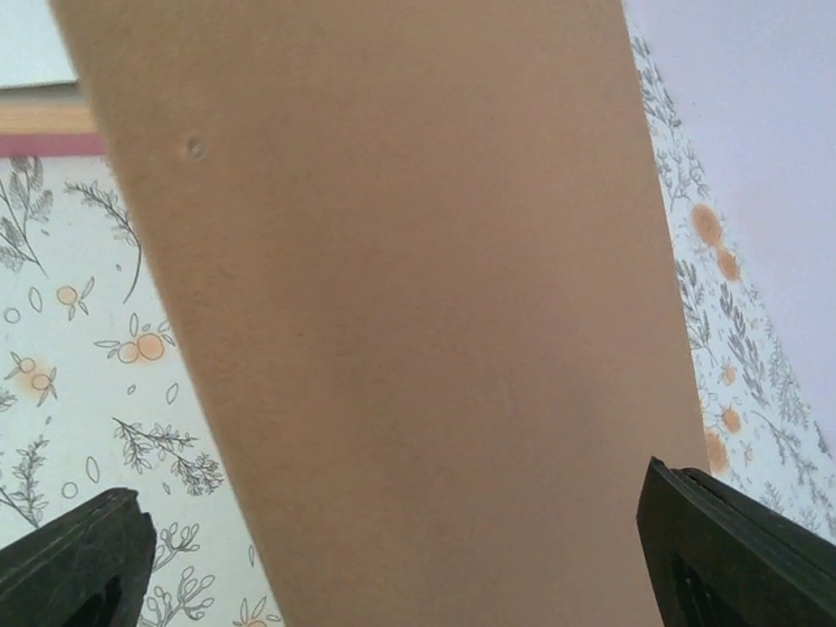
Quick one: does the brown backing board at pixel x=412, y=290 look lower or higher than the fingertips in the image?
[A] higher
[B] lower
A
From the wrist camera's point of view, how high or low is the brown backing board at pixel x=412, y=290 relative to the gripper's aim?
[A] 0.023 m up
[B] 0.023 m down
A
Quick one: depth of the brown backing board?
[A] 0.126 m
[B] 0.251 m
A
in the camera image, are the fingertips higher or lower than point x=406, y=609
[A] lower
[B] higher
B
